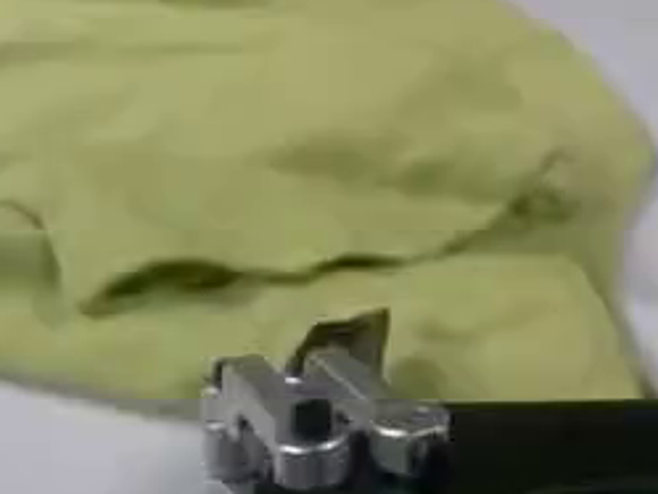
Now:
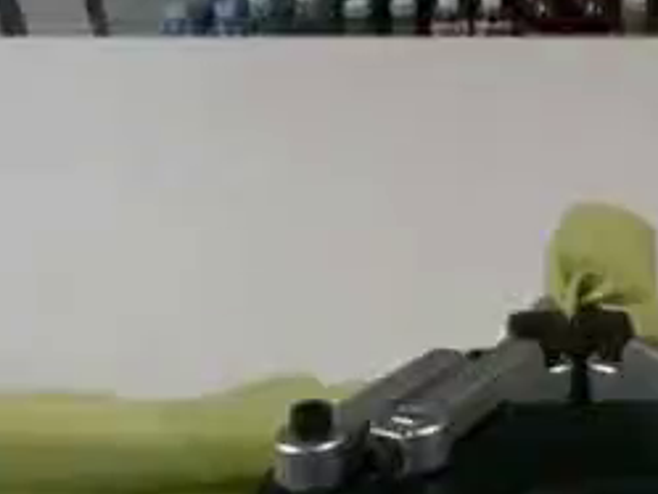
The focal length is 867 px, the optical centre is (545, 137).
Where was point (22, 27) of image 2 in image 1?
out of view
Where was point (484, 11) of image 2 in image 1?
out of view
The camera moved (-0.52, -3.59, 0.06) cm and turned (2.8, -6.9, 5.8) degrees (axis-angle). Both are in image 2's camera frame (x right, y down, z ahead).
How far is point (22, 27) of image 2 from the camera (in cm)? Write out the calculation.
In image 1: out of view, so can't triangulate
Depth by eye: about 203.9 cm
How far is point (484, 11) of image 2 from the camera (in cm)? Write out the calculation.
In image 1: out of view, so can't triangulate
Depth by eye: about 130.8 cm
